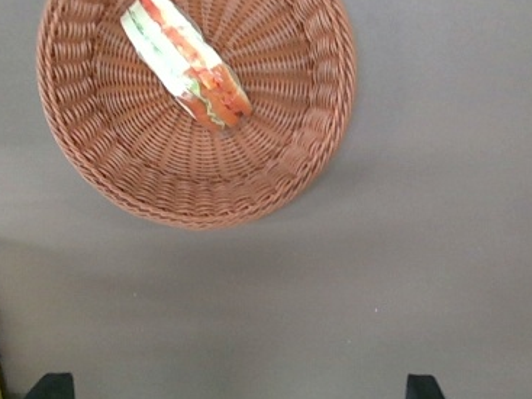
- From the camera's view, compared with the basket seen at (297, 122), is the sandwich seen at (184, 55) right or left?
- Left
- Direction in the image for moving the sandwich seen at (184, 55) to the basket seen at (297, 122)? Answer up or down.
- Down
